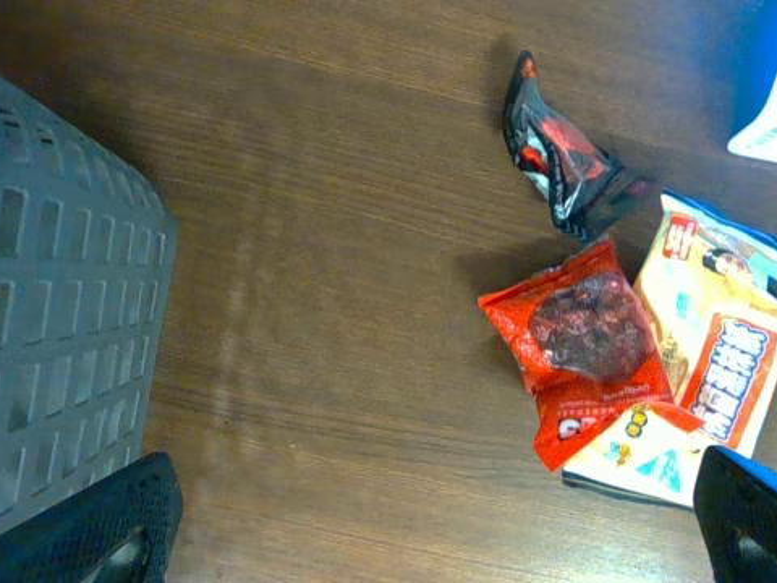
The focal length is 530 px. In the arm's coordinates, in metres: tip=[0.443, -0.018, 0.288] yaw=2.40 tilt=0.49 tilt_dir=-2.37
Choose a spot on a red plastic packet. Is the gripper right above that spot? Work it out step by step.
Red plastic packet: pixel (567, 316)
Going straight down, the gripper lands at: (425, 349)
Gap right in the picture ≈ 0.095 m
Gap up in the picture ≈ 0.027 m
Picture right, in the arm's axes = (cos(yaw), sin(yaw)) = (cos(2.40), sin(2.40)) = (-0.737, 0.675)
Picture up, in the arm's axes = (-sin(yaw), cos(yaw)) = (-0.675, -0.737)
Move = gap right × picture right + gap up × picture up = 0.095 × (-0.737, 0.675) + 0.027 × (-0.675, -0.737) = (-0.088, 0.044) m
New position = tip + move = (0.443, -0.018) + (-0.088, 0.044) = (0.355, 0.026) m
Distance to move = √((-0.088)² + 0.044²) = 0.098 m
Lined up (within 0.02 m)? 0.098 ≥ 0.02, so no
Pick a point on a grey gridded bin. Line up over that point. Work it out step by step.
Grey gridded bin: pixel (49, 229)
Going straight down, the gripper lands at: (425, 349)
Gap right in the picture ≈ -0.162 m
Gap up in the picture ≈ 0.063 m
Picture right, in the arm's axes = (cos(yaw), sin(yaw)) = (cos(2.40), sin(2.40)) = (-0.737, 0.675)
Picture up, in the arm's axes = (-sin(yaw), cos(yaw)) = (-0.675, -0.737)
Move = gap right × picture right + gap up × picture up = -0.162 × (-0.737, 0.675) + 0.063 × (-0.675, -0.737) = (0.077, -0.156) m
New position = tip + move = (0.443, -0.018) + (0.077, -0.156) = (0.520, -0.174) m
Distance to move = √(0.077² + (-0.156)²) = 0.174 m
Lined up before the move (within 0.02 m)? 0.174 ≥ 0.02, so no
